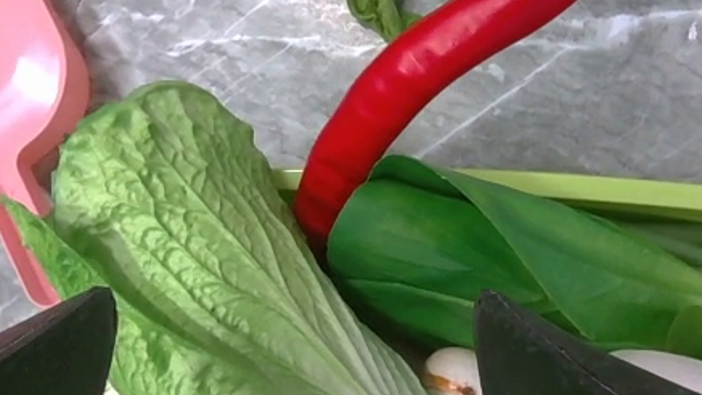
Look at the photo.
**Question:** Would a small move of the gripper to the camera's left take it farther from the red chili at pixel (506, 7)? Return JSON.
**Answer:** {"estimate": "yes"}

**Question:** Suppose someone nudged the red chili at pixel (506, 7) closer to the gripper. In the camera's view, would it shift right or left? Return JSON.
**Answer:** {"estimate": "left"}

